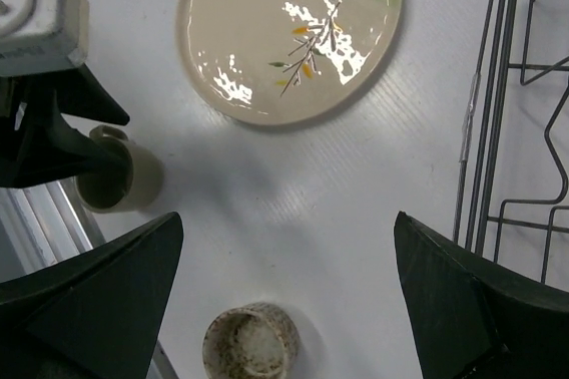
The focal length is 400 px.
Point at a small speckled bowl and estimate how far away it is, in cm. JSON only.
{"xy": [250, 352], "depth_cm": 33.2}
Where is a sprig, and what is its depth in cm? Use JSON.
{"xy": [310, 53], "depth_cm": 33.7}
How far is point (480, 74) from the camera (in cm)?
30.1
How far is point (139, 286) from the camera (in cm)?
11.2
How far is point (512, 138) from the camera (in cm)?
29.1
